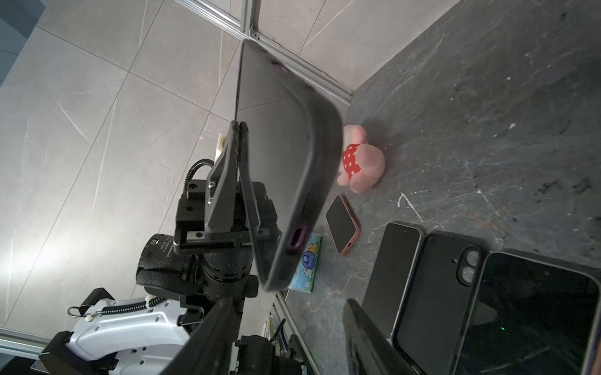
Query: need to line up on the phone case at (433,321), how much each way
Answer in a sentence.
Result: Go 164 millimeters to the right and 148 millimeters down.
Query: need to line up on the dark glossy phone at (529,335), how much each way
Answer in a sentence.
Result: Go 197 millimeters to the right and 91 millimeters down.
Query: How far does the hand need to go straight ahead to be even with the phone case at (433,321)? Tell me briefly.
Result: 91 millimeters in the pointing direction.
